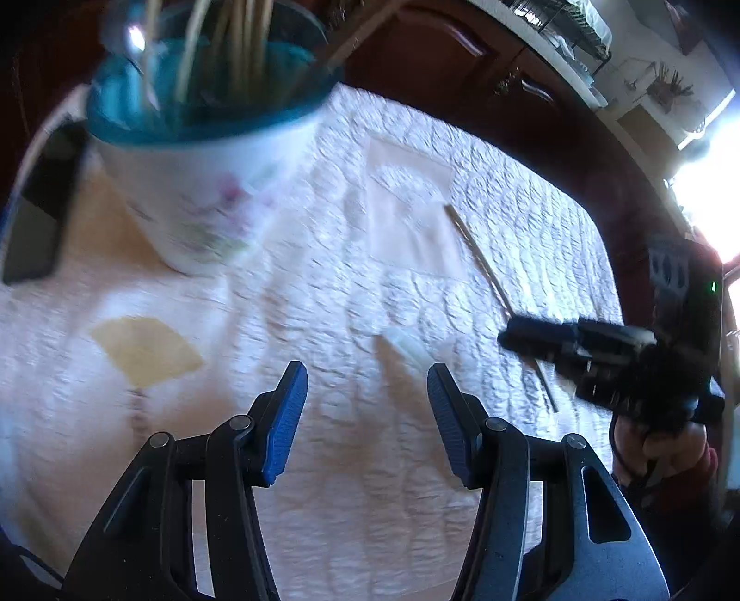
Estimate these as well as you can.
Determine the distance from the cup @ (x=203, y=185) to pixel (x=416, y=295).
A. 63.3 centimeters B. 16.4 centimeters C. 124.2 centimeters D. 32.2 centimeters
B
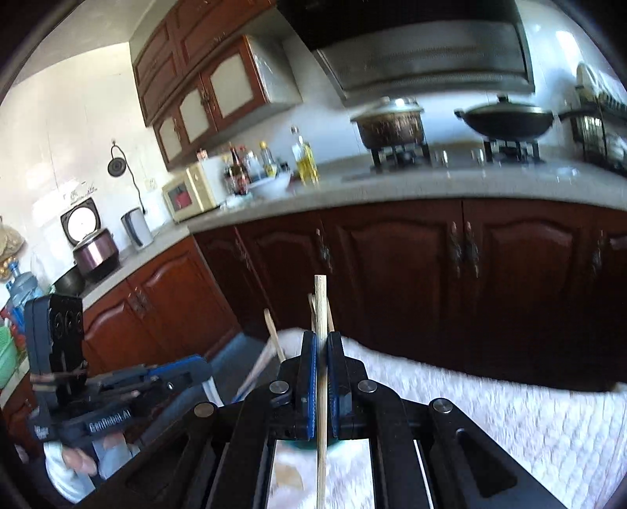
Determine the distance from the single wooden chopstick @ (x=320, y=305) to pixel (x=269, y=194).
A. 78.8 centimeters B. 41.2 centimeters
A
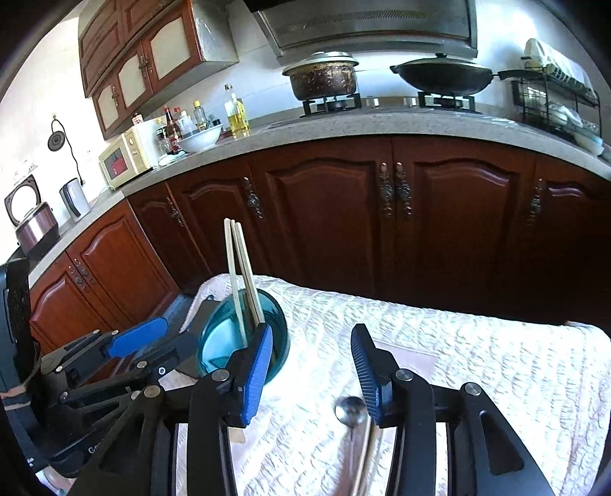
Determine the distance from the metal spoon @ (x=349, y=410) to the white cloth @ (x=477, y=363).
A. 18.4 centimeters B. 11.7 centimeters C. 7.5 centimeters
A
